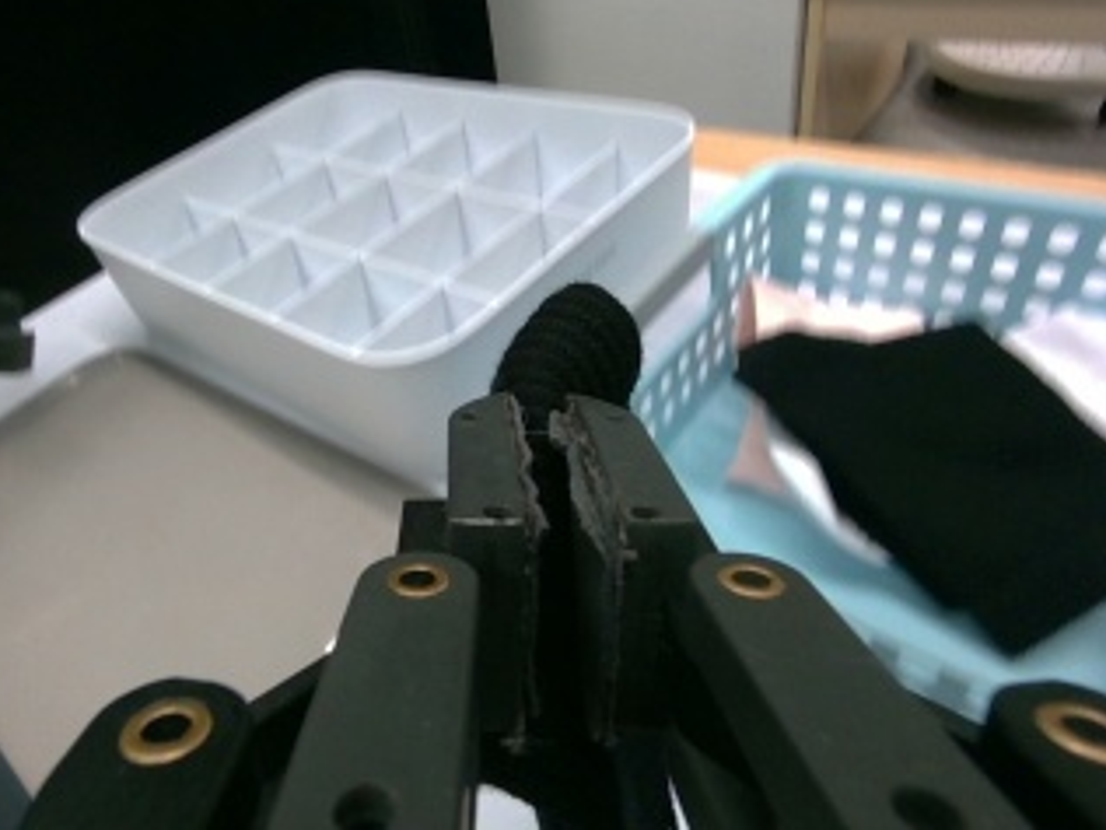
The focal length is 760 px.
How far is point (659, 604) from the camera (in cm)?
7.7
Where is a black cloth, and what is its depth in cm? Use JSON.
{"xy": [988, 488], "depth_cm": 24.9}
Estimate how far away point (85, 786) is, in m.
0.050
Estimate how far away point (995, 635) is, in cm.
23.5
